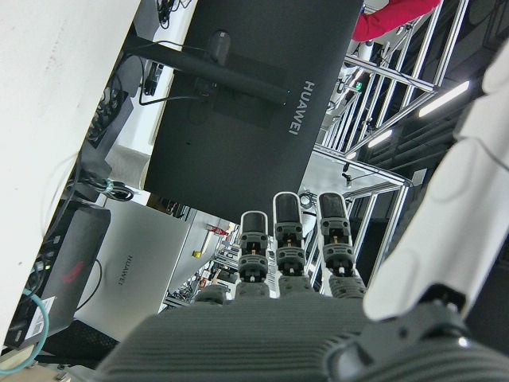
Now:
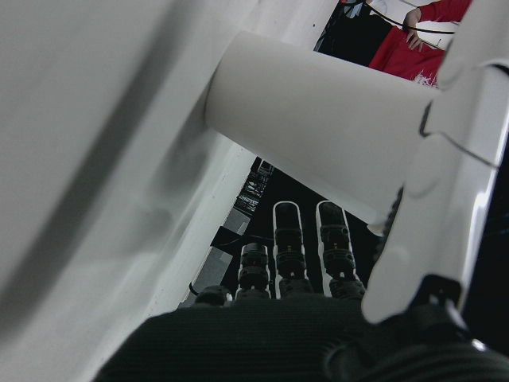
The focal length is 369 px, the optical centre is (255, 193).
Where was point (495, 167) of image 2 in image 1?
out of view
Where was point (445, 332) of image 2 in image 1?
on the gripper
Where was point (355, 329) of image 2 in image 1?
on the gripper
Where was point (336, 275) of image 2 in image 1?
on the gripper
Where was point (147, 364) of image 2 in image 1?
on the gripper
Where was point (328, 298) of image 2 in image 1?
on the gripper
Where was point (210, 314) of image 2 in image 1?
on the gripper
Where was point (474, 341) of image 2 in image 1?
on the gripper
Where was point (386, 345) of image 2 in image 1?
on the gripper
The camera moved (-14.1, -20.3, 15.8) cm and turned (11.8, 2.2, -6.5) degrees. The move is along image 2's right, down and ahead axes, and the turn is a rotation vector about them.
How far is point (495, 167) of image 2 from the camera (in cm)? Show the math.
Same point in image 1: out of view, so can't triangulate
Depth by eye ≈ 8.0 cm
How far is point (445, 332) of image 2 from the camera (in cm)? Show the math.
Same point in image 1: it moves with the camera, so can't triangulate
Depth by eye ≈ 7.2 cm
